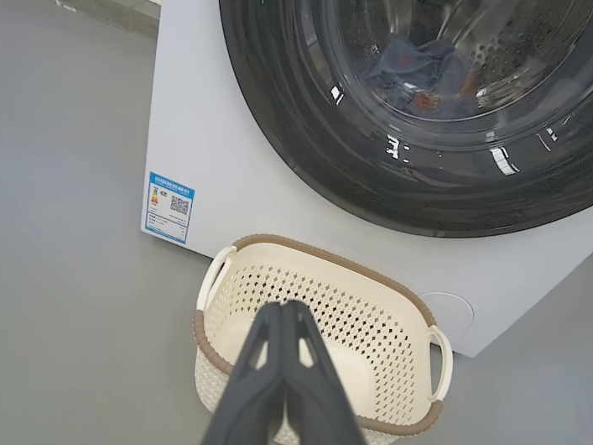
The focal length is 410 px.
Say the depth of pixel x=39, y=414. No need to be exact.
42 centimetres.
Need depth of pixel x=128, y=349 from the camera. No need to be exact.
50 centimetres.
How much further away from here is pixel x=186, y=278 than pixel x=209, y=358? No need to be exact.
24 centimetres.
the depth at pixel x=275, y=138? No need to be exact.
46 centimetres.
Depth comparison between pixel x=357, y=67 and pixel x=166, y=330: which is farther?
Pixel x=166, y=330.
